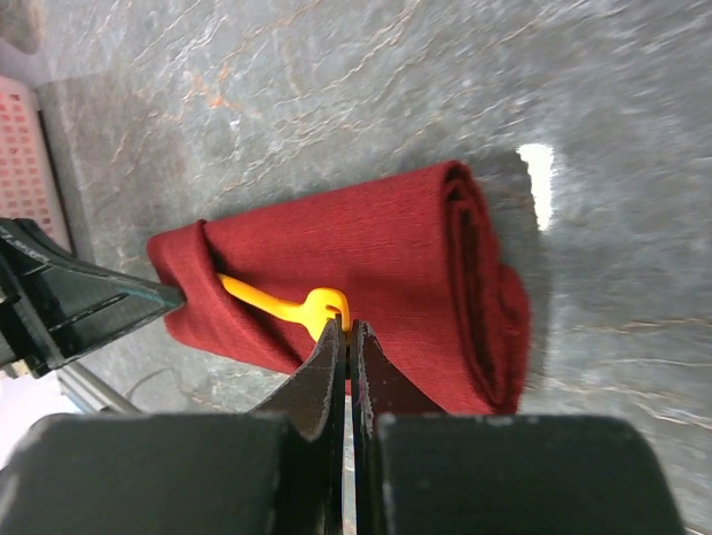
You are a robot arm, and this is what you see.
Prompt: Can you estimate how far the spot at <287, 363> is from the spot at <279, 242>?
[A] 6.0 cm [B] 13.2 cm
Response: [A]

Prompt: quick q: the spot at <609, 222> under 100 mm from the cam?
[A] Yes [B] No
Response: [B]

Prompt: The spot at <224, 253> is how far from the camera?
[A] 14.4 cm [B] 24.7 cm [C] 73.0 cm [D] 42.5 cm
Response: [B]

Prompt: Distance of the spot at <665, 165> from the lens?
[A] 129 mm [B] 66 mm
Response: [A]

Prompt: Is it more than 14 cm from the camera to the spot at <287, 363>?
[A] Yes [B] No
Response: [A]

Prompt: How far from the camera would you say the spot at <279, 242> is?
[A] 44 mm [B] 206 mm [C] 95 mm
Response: [B]

